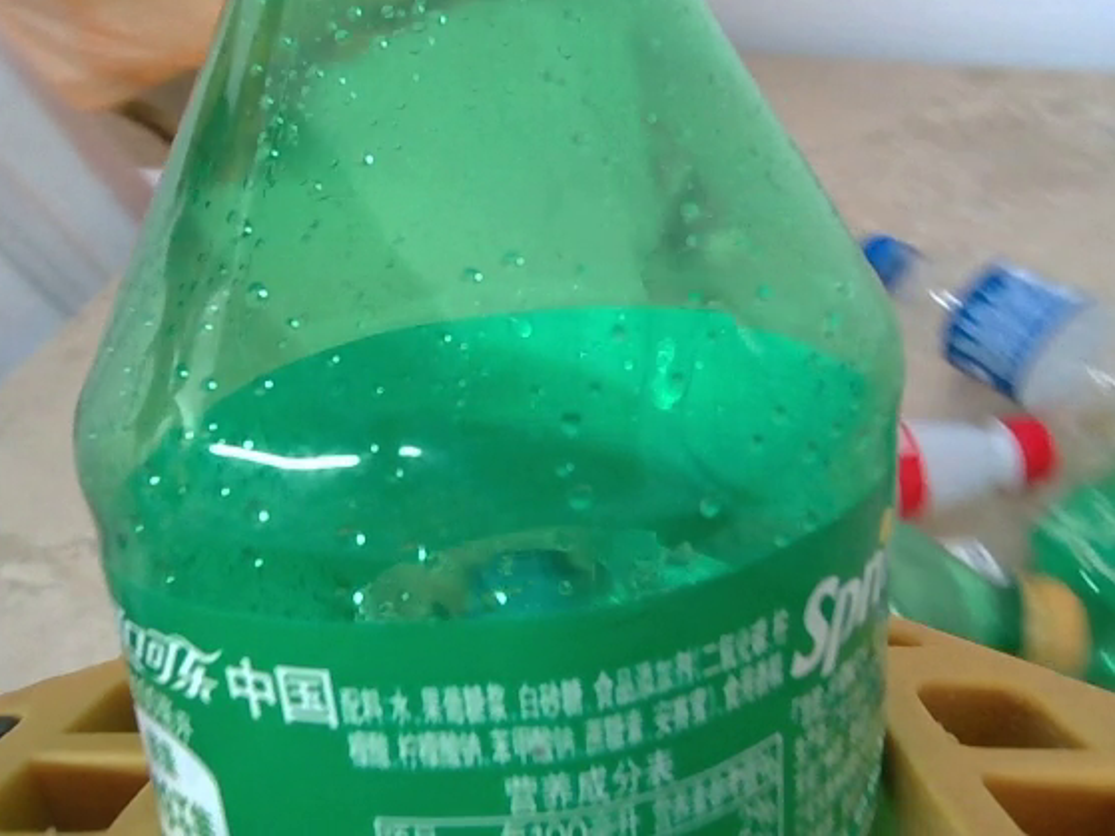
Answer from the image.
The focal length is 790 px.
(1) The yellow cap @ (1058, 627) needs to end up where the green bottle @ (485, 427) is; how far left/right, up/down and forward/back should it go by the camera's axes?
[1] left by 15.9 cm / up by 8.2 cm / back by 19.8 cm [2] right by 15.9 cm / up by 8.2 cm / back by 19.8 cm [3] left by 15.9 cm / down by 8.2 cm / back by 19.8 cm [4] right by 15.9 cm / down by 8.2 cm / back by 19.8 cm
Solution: 1
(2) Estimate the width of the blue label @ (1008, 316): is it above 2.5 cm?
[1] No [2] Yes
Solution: 2
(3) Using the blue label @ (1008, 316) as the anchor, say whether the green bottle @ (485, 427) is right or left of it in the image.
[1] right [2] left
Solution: 2
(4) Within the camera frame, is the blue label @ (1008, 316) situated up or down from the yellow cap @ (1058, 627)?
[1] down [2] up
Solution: 2
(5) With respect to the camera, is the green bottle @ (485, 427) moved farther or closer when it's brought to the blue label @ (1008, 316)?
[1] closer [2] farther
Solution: 2
